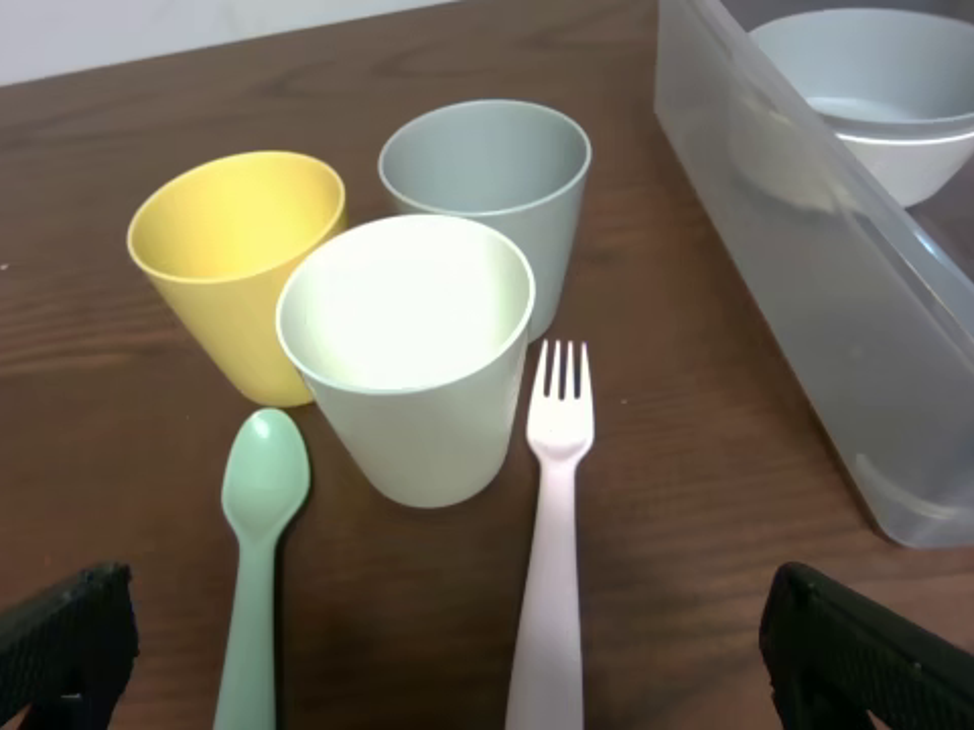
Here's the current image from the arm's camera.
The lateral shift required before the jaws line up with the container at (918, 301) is 5 in right.
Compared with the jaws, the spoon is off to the left.
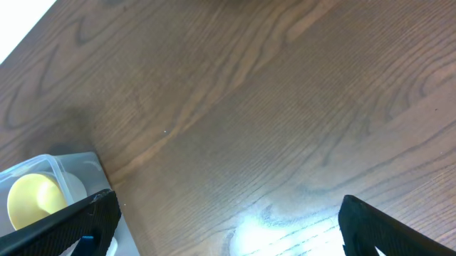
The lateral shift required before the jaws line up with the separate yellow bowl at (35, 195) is 13 in left.
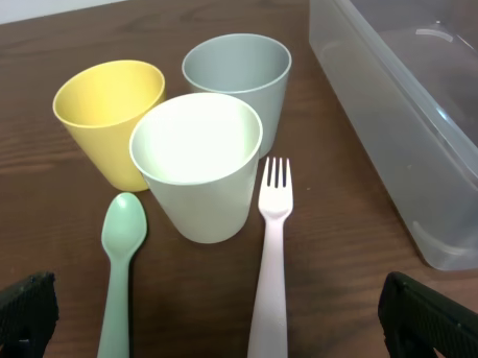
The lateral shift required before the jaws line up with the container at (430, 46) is 9 in right.
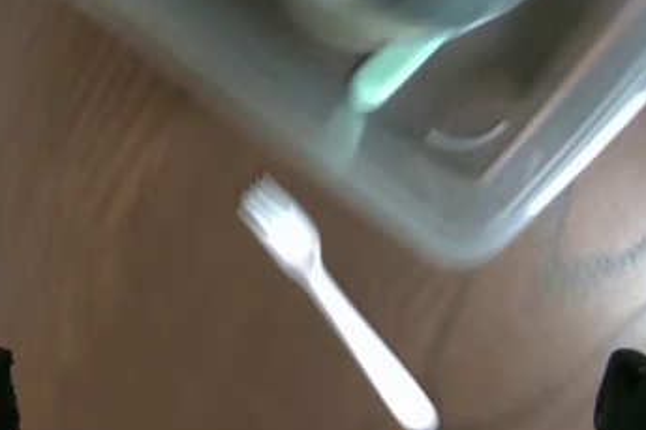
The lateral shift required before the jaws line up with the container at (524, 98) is 4 in right.
